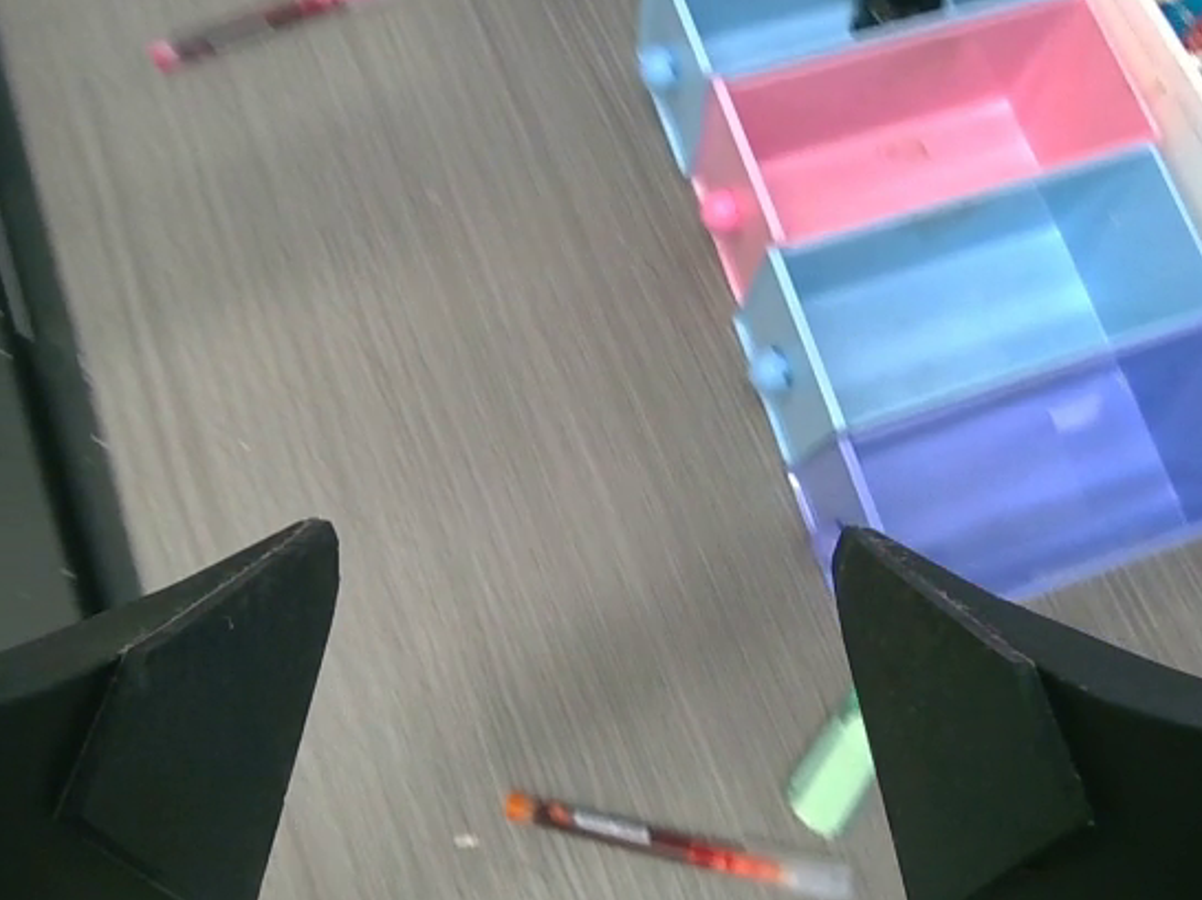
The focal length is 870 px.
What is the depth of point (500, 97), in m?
0.420
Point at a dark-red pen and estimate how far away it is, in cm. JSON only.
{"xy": [672, 846], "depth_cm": 34.4}
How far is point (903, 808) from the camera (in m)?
0.117
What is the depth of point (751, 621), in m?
0.368
